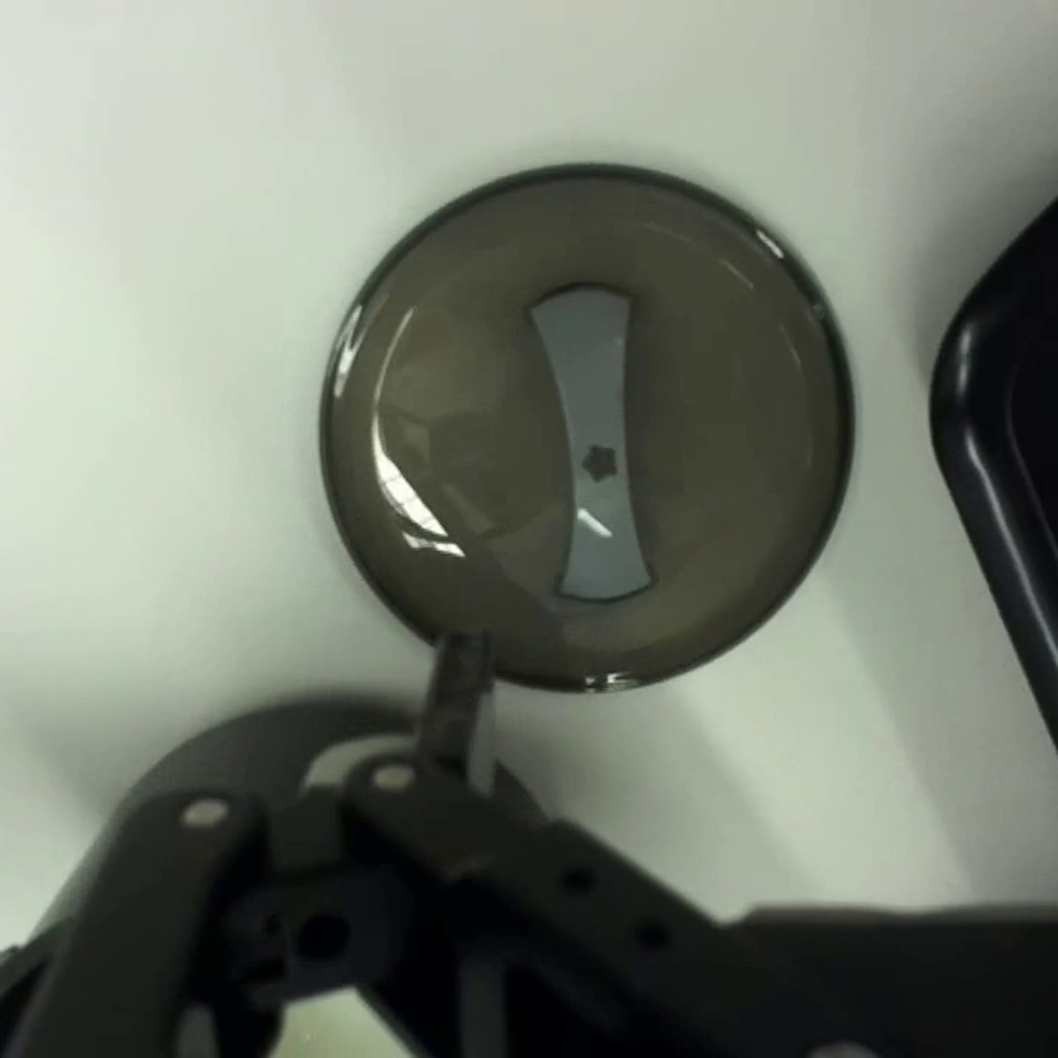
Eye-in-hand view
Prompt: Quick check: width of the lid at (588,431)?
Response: about 11.0 centimetres

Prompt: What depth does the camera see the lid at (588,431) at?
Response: about 21.9 centimetres

